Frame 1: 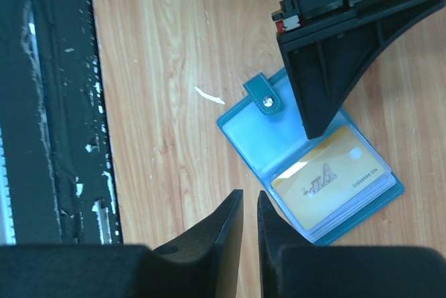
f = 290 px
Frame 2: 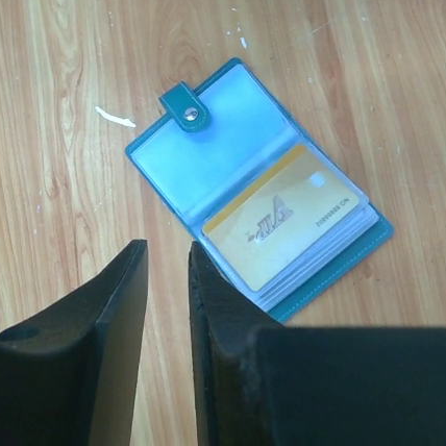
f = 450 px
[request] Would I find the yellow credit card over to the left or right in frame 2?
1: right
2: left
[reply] 1: right
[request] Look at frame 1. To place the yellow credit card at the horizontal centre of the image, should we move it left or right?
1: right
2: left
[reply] 2: left
